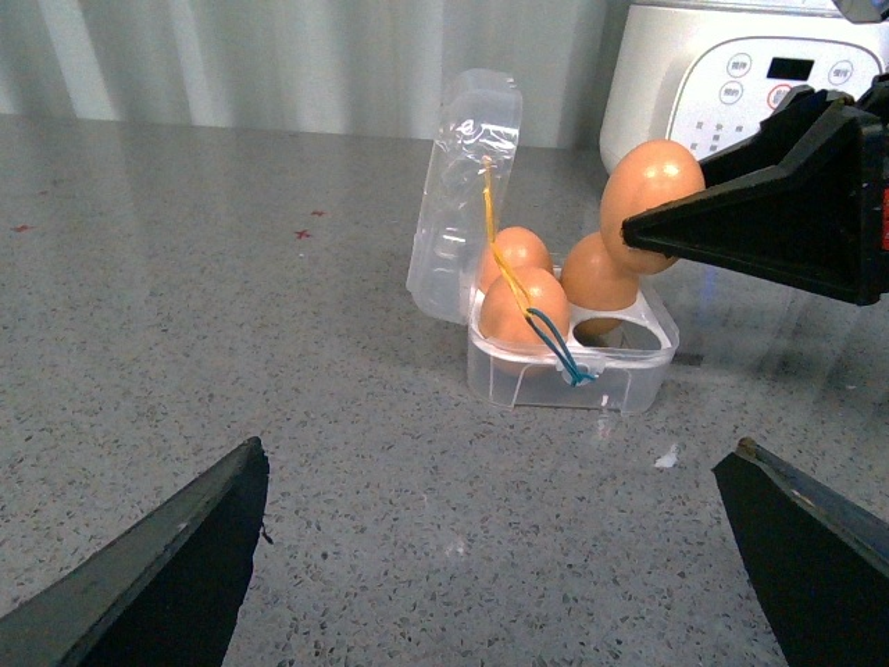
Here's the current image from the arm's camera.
[INFO] the box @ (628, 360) L-R distance from jaws: 7 centimetres right
[INFO] end effector lateral offset to the brown egg @ (659, 173): 8 centimetres right
[INFO] forward gap from fingertips along the tool axis to the box: 13 centimetres
[INFO] fingers to the brown egg @ (659, 173) forward along the gripper's pointing direction: 16 centimetres
